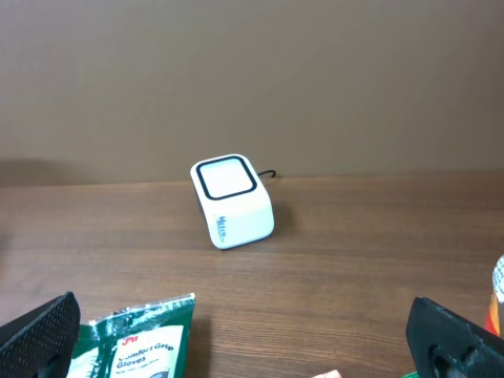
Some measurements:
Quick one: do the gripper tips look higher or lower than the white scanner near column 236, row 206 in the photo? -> The gripper tips are lower in the photo.
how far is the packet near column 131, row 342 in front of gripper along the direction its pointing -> 14.2 cm forward.
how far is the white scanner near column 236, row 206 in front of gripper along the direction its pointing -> 32.0 cm forward.
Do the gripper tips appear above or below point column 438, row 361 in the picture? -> In the picture, the gripper tips are above point column 438, row 361.
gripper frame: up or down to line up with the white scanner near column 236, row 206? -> Shift down.
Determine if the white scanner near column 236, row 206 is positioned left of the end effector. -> yes
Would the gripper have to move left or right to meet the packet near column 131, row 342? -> I'd say left.
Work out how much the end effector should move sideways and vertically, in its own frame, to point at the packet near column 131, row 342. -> The gripper should go 9.9 cm left and 17.6 cm down.
